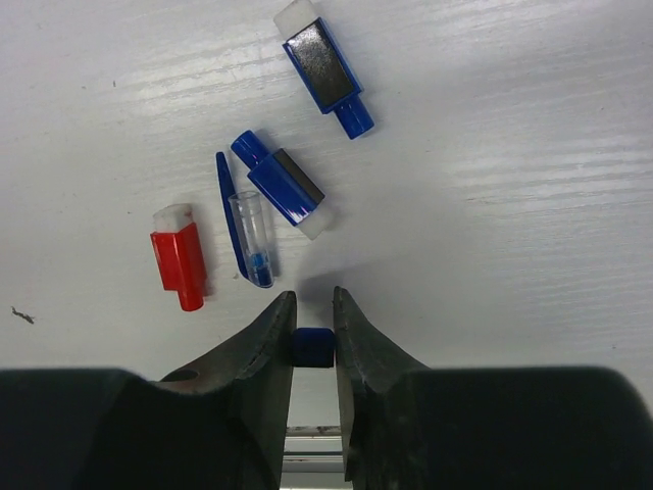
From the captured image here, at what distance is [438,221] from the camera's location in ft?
0.442

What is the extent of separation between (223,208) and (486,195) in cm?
8.8

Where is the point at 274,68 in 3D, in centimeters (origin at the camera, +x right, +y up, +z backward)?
(-1.7, 5.6, -12.6)

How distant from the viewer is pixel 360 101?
0.119 m

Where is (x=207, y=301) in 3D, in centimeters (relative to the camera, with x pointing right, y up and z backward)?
(-4.9, -2.2, -16.5)

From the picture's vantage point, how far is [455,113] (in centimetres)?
12.1

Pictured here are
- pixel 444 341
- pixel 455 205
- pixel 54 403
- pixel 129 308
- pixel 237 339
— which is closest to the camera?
pixel 54 403

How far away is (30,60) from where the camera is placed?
0.139 m

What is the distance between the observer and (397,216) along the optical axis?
0.137 m

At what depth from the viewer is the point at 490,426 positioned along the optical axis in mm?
31

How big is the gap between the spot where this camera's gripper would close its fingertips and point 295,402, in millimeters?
58

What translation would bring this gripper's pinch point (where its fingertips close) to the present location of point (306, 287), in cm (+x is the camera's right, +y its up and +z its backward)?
(-0.3, 0.4, -0.5)

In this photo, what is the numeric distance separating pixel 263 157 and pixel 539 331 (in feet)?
0.372

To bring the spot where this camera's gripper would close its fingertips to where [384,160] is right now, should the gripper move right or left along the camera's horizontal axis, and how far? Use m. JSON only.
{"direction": "right", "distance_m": 0.023}

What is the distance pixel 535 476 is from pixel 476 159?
11.0 centimetres

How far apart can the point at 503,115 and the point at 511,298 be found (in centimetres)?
6.2

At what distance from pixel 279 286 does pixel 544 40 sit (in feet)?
0.381

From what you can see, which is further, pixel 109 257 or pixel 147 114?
pixel 109 257

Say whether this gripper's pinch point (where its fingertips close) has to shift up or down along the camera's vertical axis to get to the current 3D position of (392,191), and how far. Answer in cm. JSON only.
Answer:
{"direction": "up", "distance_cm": 3.8}

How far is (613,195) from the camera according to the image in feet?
0.398

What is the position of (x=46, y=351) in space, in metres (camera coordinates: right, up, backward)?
(-0.138, -0.051, -0.195)

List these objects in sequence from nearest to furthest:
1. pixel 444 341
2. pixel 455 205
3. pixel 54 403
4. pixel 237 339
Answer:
pixel 54 403, pixel 237 339, pixel 455 205, pixel 444 341

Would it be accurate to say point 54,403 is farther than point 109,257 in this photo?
No

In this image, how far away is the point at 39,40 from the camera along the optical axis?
0.446 ft

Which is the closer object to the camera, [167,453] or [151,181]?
[167,453]

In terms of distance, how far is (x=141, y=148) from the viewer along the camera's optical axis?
0.144 m

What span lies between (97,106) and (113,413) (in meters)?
0.142
